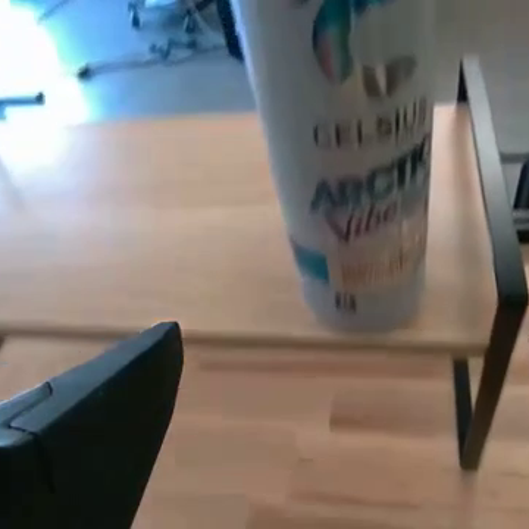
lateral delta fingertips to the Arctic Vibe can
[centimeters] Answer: 0.8 to the left
